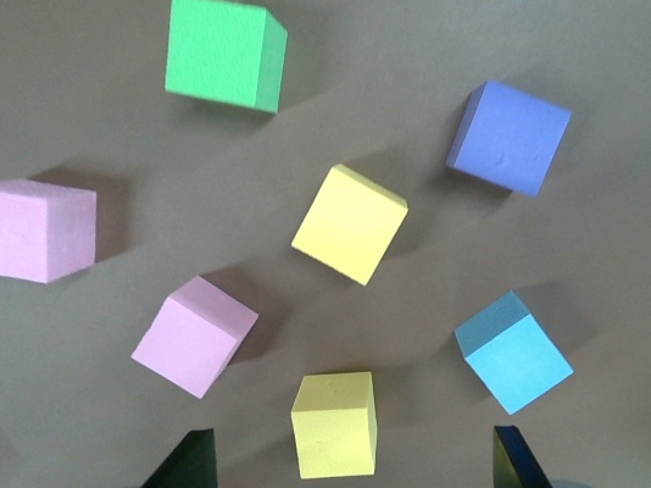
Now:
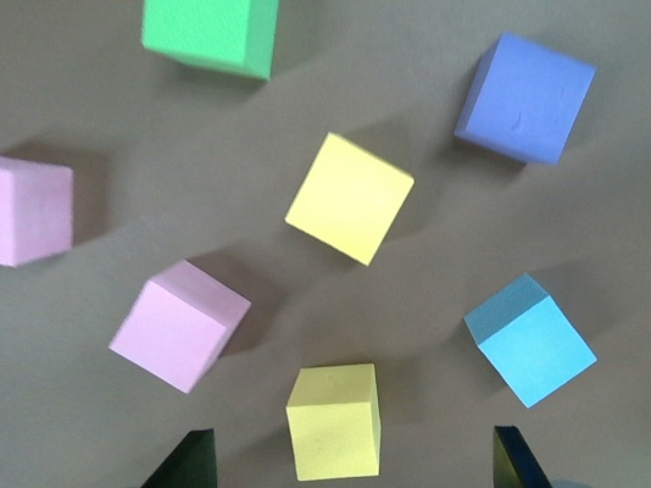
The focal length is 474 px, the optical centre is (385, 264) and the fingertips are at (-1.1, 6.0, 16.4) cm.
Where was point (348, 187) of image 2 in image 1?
[348, 215]
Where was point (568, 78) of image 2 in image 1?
[547, 121]
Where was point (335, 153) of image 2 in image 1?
[338, 183]
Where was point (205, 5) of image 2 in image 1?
[221, 54]
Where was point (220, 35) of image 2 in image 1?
[234, 81]
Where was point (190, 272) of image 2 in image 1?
[204, 288]
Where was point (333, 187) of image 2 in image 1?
[335, 215]
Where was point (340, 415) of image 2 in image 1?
[339, 419]
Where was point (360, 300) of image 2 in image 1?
[358, 314]
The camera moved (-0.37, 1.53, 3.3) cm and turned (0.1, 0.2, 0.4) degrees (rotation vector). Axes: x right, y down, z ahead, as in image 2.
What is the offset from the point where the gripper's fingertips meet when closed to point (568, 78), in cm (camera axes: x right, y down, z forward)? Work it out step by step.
In image 1: (547, 121)
Lens distortion: small
With the camera's turn undone = (547, 121) rotated by (-0.1, -0.2, -0.4) degrees = (544, 121)
Disparity in y = 121 - 78 = 43 px
Pixels from centre = 121 - 264 = -143 px
Depth = (focal length * move down - pixels from centre * move ahead) / disparity = (474 * 1.53 - (-143) * 3.3) / 43 = (725.22 - (-471.9)) / 43 = 1197.12 / 43 = 27.8 cm
Right of the camera = (x - centre x) * depth / focal length = (568 - 385) * 27.8 / 474 = 10.7 cm
Down from the camera = (y - centre y) * depth / focal length = (78 - 264) * 27.8 / 474 = -10.9 cm
From the fingertips = (right, down, depth) - fingertips = (10.7, -10.9, 27.8) - (-1.1, 6.0, 16.4) = (11.8, -16.9, 11.4) cm
Between the fingers? no
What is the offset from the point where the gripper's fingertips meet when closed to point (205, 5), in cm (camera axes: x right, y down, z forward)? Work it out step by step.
In image 1: (221, 54)
Lens distortion: small
With the camera's turn undone = (221, 54) rotated by (-0.1, -0.2, -0.4) degrees = (218, 56)
Disparity in y = 56 - 5 = 51 px
Pixels from centre = 56 - 264 = -208 px
Depth = (focal length * move down - pixels from centre * move ahead) / disparity = (474 * 1.53 - (-208) * 3.3) / 51 = (725.22 - (-686.4)) / 51 = 1411.62 / 51 = 27.7 cm
Right of the camera ≈ -10.6 cm
Down from the camera ≈ -15.4 cm
From the fingertips = (right, down, depth) - fingertips = (-10.6, -15.4, 27.7) - (-1.1, 6.0, 16.4) = (-9.5, -21.4, 11.3) cm
Between the fingers? no
